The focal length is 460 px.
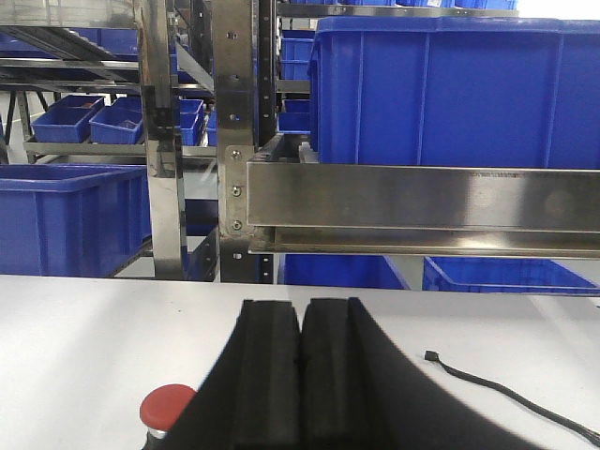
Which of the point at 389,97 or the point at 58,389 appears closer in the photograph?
the point at 58,389

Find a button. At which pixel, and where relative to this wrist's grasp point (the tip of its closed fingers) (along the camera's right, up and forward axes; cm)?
(167, 408), offset (-8.2, -9.6, 17.5)

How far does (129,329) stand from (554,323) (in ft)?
1.529

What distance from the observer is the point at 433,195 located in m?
0.489

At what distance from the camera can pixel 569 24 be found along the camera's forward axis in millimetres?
460

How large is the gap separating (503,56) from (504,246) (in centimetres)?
20.2

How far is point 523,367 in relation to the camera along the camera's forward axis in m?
0.484

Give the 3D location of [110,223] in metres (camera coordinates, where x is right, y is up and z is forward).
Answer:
(-0.278, -0.021, 0.691)

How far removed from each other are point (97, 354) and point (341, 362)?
1.463 ft

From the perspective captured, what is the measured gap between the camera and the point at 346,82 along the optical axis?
489 millimetres

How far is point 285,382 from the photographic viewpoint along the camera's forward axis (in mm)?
79

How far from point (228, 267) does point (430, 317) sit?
29.6cm

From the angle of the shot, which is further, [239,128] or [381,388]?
[239,128]

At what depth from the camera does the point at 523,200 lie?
1.601 feet

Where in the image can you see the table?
(84,328)

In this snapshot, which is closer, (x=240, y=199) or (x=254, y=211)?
(x=254, y=211)

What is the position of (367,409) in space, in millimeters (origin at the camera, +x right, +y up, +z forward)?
(11, -32, 74)

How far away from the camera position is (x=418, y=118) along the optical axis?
1.602 ft

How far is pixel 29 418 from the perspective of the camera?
38.1cm
